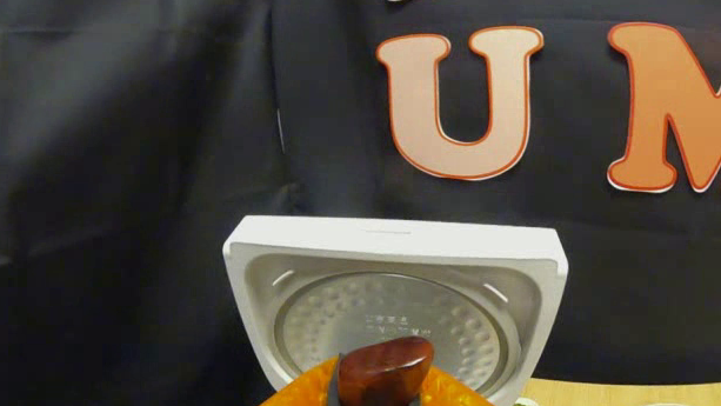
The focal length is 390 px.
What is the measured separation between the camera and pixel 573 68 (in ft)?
1.600

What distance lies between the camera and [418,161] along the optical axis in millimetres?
691

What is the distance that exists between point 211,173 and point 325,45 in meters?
0.389

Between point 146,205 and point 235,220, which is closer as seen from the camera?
point 146,205

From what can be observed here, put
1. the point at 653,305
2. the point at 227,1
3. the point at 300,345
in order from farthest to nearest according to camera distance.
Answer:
the point at 227,1 → the point at 653,305 → the point at 300,345

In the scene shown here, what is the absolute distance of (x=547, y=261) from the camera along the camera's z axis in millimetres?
200

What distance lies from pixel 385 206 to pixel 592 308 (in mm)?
463

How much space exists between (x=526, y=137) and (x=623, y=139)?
16.4 centimetres

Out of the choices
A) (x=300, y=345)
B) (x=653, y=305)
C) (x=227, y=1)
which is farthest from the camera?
(x=227, y=1)

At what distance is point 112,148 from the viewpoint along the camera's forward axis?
0.486 meters

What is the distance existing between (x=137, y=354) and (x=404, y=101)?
0.712m

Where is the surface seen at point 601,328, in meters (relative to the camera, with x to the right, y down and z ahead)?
(0.433, 0.264, 0.549)

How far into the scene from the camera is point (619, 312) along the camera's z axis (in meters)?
0.526

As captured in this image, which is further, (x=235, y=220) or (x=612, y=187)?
(x=235, y=220)

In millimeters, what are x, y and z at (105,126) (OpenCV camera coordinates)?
(-390, -128, 470)

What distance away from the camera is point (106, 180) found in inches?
18.93

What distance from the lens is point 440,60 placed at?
0.613m

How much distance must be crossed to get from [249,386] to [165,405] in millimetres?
230

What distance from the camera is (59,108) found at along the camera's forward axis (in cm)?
39.7

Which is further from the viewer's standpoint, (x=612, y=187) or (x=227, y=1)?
(x=227, y=1)

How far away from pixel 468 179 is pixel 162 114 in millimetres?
546

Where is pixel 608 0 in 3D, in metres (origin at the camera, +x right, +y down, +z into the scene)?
(0.390, -0.359, 0.417)

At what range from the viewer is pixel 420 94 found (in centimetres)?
65.2
